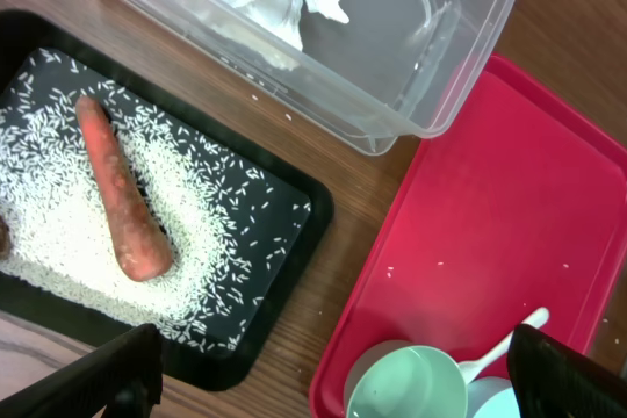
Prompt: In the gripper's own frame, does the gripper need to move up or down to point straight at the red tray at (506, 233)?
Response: To aim directly at the red tray at (506, 233), the end effector must shift, in its own frame, down.

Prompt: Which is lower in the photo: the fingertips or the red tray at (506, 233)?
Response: In the photo, the fingertips appear lower than the red tray at (506, 233).

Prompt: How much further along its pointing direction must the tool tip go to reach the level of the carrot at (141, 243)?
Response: 164 mm in the pointing direction.

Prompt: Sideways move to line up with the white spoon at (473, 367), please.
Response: It comes to 142 mm right.

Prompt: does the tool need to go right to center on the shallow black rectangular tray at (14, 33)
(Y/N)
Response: N.

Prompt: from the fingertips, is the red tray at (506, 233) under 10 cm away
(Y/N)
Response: N.

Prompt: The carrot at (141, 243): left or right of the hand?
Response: I'd say left.

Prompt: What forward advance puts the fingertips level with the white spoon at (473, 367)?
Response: 213 mm along the approach axis.

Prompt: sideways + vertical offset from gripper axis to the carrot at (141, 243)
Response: To center the carrot at (141, 243) on the tool axis, the gripper moves 144 mm left and 70 mm down.

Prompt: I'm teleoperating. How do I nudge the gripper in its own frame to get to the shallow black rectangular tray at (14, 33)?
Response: Move the gripper 227 mm left, 69 mm up and 219 mm forward.

